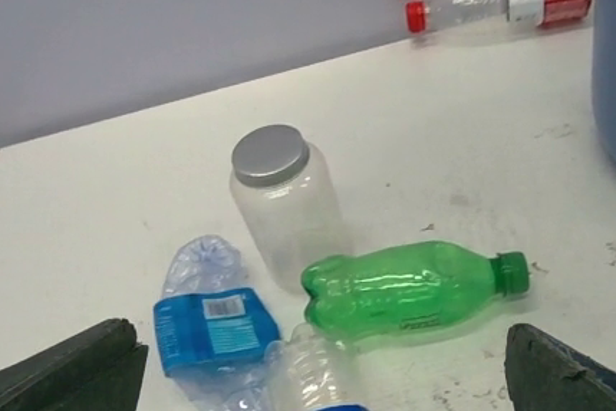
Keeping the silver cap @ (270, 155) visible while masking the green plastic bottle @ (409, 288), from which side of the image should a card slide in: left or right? right
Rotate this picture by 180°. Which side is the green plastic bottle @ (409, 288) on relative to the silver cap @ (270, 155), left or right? left
